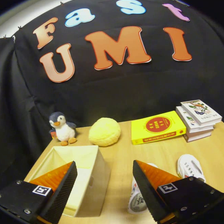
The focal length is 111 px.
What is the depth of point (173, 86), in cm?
59.1
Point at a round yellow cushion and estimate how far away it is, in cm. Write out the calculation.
Location: (104, 131)
Edge pixels: (90, 127), (119, 137)
Apparent size = √((119 − 90)² + (137 − 127)²) = 31 px
Physical size ≈ 15.0 cm
Depth = focal length × physical size ÷ apparent size = 111 × 15.0 ÷ 31 = 53.7 cm
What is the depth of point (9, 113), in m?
0.73
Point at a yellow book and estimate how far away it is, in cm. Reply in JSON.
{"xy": [157, 126], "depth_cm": 48.6}
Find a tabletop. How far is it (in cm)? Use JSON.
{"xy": [120, 154], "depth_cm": 46.7}
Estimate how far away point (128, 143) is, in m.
0.52
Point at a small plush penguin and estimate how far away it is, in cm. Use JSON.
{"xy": [62, 128], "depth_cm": 63.6}
